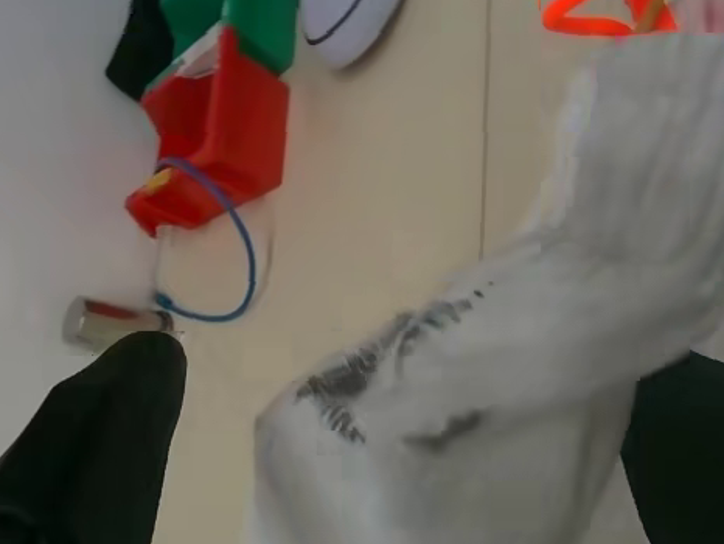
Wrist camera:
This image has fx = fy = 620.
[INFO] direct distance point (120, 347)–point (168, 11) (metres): 0.62
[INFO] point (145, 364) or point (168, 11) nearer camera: point (145, 364)
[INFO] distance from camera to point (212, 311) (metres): 0.52
